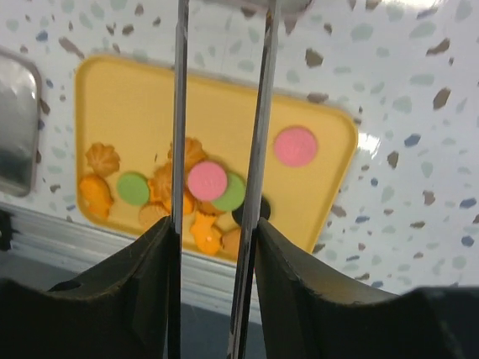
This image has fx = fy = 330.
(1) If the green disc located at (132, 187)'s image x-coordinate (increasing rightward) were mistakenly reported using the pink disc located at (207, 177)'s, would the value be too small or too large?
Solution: too large
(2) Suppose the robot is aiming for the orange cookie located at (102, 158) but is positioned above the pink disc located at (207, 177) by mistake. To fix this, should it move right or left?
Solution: left
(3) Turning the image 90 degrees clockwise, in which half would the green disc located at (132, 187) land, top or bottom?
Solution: top
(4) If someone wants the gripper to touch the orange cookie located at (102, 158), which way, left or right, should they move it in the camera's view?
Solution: left
